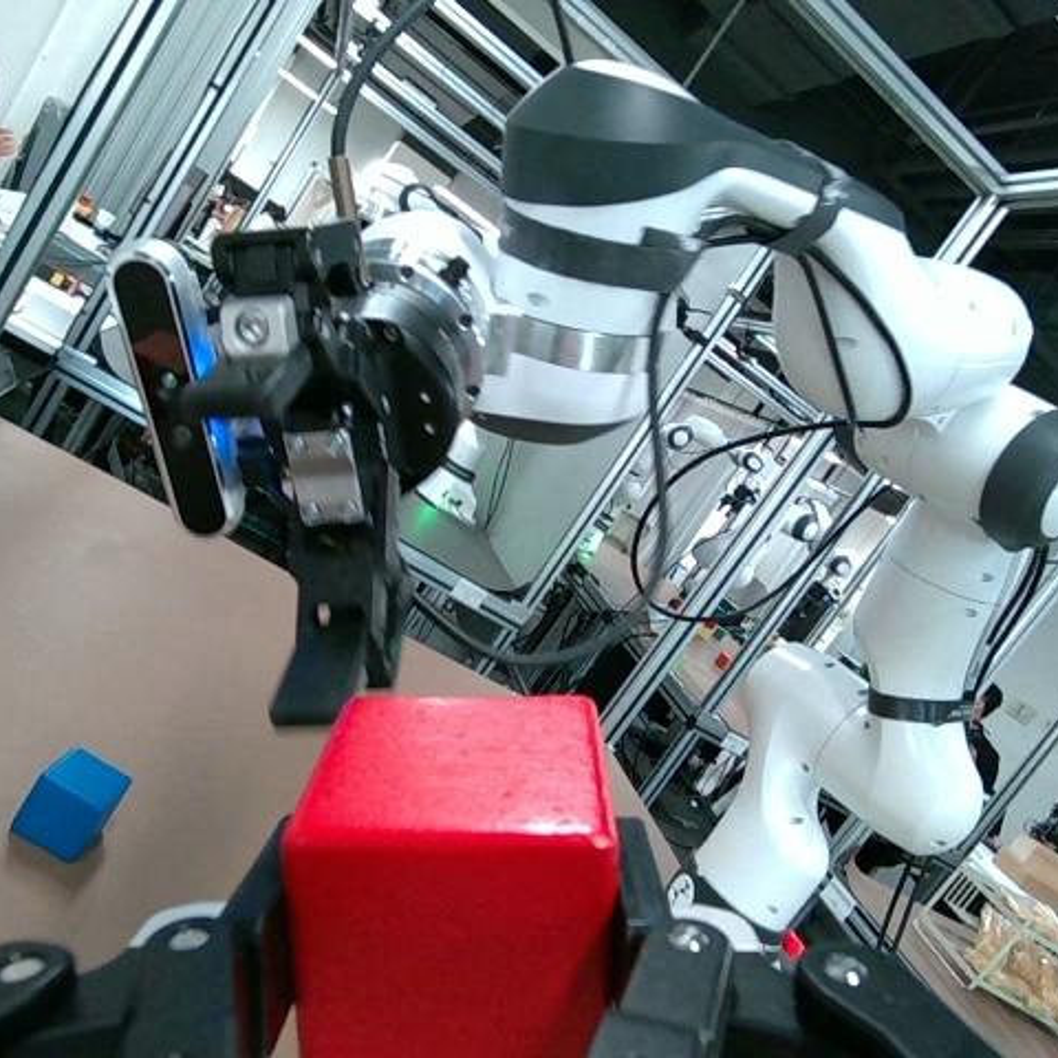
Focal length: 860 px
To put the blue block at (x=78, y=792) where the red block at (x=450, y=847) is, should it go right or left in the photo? right
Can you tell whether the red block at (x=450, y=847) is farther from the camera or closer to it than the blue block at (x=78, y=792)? closer
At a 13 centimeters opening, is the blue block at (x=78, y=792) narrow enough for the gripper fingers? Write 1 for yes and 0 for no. 1
